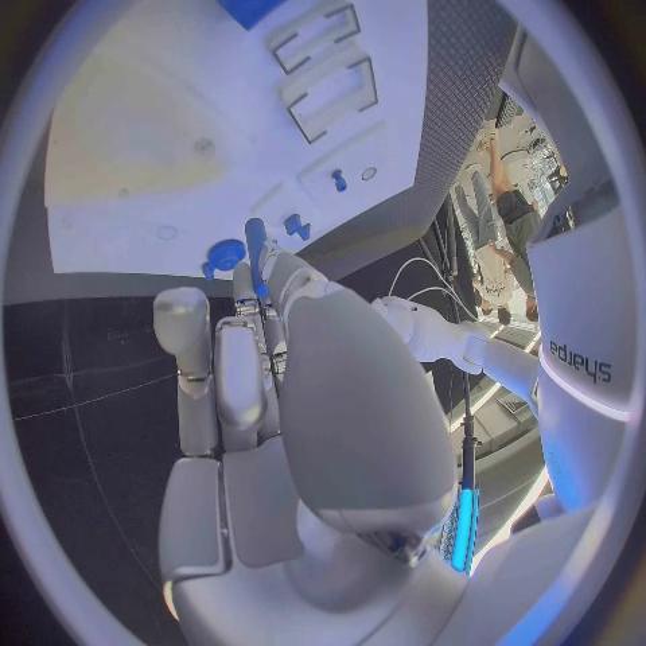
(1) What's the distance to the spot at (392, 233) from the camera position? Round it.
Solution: The camera is 48 cm from the spot at (392, 233).
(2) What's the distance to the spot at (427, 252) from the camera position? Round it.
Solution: The camera is 68 cm from the spot at (427, 252).
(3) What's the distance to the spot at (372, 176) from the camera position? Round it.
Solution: The camera is 22 cm from the spot at (372, 176).
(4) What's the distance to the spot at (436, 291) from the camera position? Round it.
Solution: The camera is 68 cm from the spot at (436, 291).
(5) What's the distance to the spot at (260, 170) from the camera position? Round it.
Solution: The camera is 15 cm from the spot at (260, 170).
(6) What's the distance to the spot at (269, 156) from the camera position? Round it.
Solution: The camera is 14 cm from the spot at (269, 156).
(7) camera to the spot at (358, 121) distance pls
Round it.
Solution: I'd estimate 13 cm.
